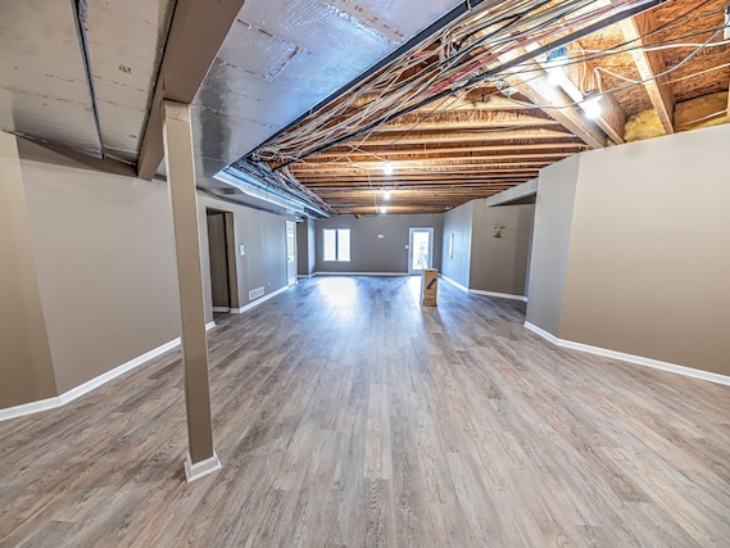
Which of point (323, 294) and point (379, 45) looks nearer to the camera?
point (379, 45)

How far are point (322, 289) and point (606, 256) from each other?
554 cm

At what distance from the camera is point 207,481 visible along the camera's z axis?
1.46m

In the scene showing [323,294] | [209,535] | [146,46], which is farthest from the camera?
[323,294]

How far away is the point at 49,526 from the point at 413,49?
9.24 feet

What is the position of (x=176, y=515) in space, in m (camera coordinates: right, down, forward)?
(-0.92, 1.17, 1.28)

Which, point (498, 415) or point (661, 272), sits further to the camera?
point (661, 272)

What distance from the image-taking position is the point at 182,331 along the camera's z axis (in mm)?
1335

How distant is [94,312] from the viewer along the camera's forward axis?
2.34m

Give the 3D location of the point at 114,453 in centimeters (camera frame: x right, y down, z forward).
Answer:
(-156, 112, 163)

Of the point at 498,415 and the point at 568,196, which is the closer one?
the point at 498,415

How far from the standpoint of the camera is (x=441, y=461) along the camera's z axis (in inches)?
65.1

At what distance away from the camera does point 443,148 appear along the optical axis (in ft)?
10.4

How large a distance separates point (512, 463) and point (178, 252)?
2.22 metres

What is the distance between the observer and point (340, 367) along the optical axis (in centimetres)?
283

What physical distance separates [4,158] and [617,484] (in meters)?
4.29

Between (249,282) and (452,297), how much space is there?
4.41 m

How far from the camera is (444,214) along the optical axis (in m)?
9.04

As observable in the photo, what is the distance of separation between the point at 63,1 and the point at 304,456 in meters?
2.20

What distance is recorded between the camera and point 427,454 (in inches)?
66.8

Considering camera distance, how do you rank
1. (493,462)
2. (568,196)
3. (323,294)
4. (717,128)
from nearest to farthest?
(493,462)
(717,128)
(568,196)
(323,294)

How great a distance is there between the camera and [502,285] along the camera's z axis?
6.35 m

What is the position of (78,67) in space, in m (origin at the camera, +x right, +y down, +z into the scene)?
(-1.19, -0.86, 1.08)
